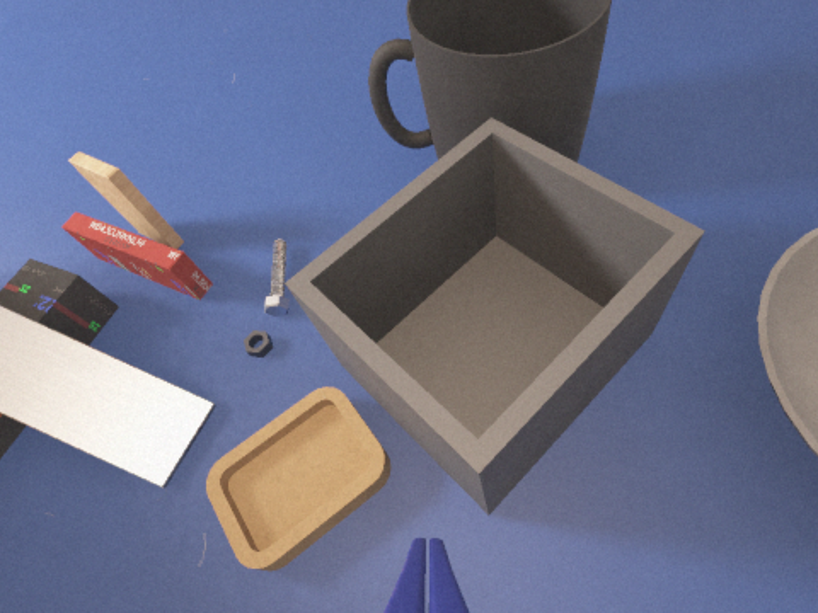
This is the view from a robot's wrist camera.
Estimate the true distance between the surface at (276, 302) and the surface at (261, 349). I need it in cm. Approx. 2.7 cm.
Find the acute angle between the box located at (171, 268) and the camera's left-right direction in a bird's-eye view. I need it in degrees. Approx. 27°.
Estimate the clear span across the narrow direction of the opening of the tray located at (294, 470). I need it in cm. Approx. 4.2 cm.
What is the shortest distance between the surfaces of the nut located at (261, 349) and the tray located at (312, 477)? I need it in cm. Approx. 4.3 cm.
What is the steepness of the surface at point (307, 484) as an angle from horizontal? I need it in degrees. Approx. 0°.
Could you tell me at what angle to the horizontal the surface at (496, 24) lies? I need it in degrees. Approx. 88°.
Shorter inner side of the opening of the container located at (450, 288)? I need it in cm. Approx. 8.9 cm.
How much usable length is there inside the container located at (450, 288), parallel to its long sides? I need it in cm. Approx. 10.4 cm.
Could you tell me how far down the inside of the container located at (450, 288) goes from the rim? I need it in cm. Approx. 7.3 cm.
